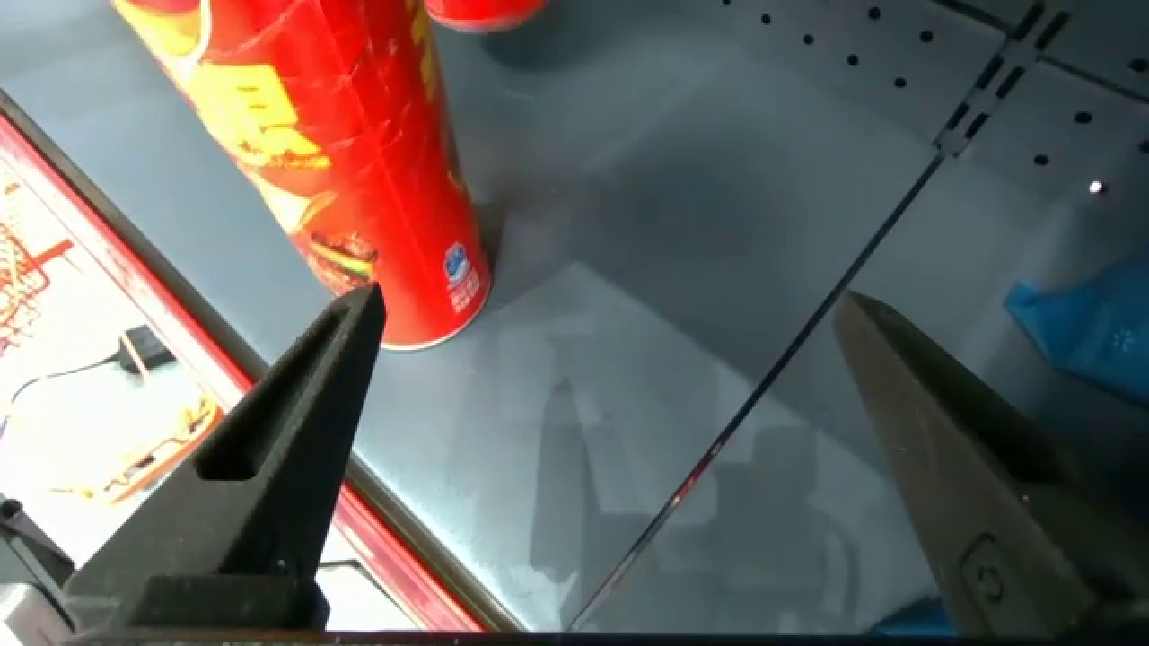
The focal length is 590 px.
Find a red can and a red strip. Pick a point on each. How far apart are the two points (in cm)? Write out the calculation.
Red can: at (306, 74), depth ≈ 12.9 cm
Red strip: at (408, 582), depth ≈ 21.9 cm
Offset across the image ≈ 15.3 cm
Depth offset = 21.9 - 12.9 = 9.0 cm
Straight-line distance = √(offset across the image² + depth offset²) = √(15.3² + 9.0²) = 17.8 cm
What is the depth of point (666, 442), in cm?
23.2
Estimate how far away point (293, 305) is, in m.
0.269
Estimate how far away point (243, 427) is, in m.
0.084
